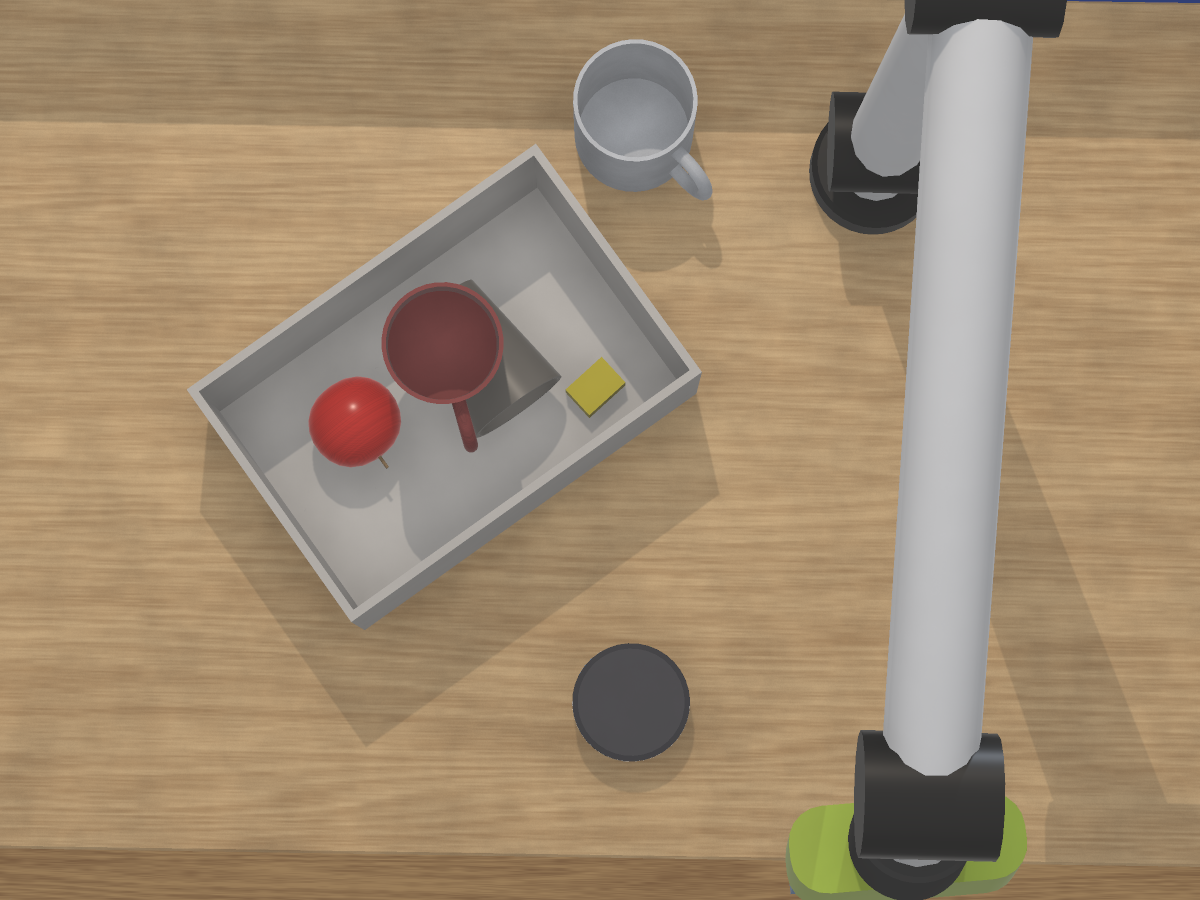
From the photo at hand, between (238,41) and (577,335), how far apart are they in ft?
1.11

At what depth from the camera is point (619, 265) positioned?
82.82 inches

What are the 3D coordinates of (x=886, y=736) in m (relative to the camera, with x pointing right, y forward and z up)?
(0.161, 1.680, -0.161)

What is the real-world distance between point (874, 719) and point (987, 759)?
521mm

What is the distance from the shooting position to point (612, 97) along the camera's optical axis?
2.23 meters

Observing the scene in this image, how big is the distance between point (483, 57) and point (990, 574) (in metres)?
0.76

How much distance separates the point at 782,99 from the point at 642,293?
231 millimetres

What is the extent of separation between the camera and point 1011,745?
2187 mm

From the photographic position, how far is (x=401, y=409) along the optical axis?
2.21 m

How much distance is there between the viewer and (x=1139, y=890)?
3111 mm

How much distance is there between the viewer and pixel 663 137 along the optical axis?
2231 mm

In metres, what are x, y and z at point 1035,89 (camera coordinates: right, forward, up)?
(0.326, 2.239, 0.270)

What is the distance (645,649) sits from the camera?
2.16 meters

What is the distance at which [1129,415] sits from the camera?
2213 millimetres
